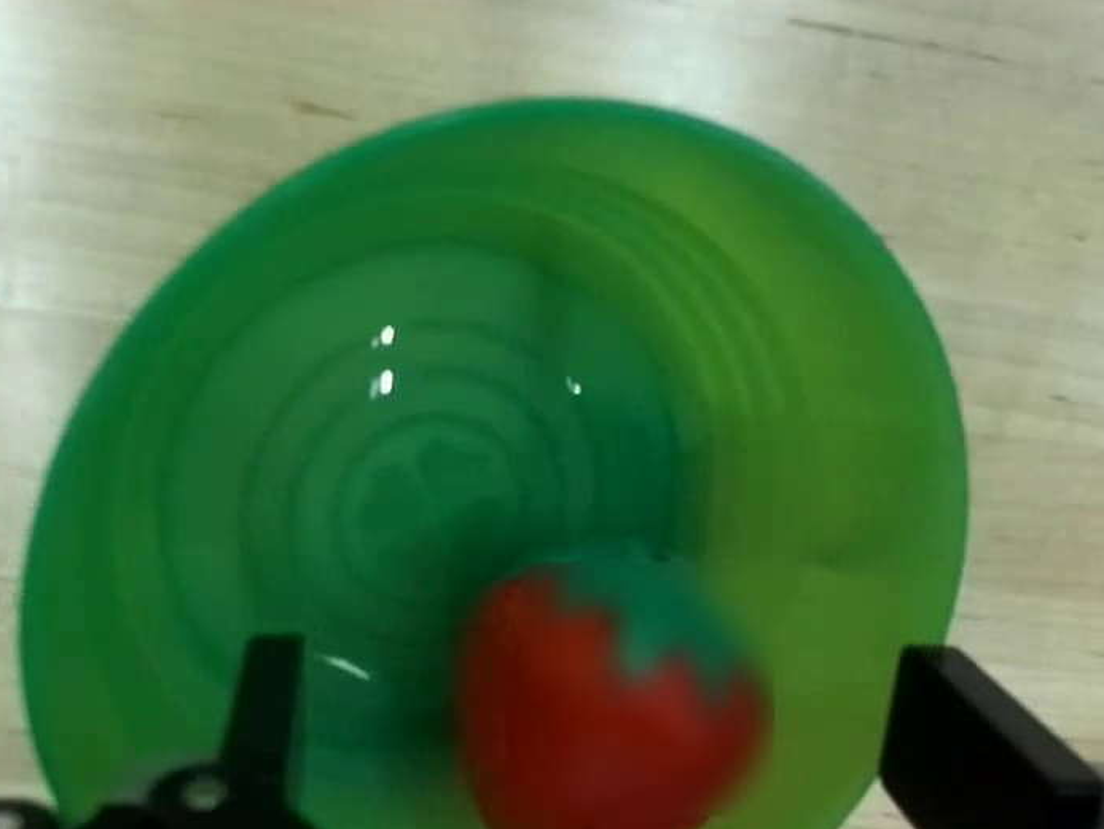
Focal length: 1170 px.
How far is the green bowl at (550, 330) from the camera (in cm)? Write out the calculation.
Physical size ≈ 14.8 cm
Edge pixels: (89, 388), (946, 631)
Apparent size = √((946 - 89)² + (631 - 388)²) = 891 px
Depth = focal length · physical size / apparent size = 1170 · 14.8 / 891 = 19.4 cm
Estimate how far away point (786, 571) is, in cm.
19.5
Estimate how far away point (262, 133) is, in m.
0.173
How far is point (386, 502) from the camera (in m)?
0.185
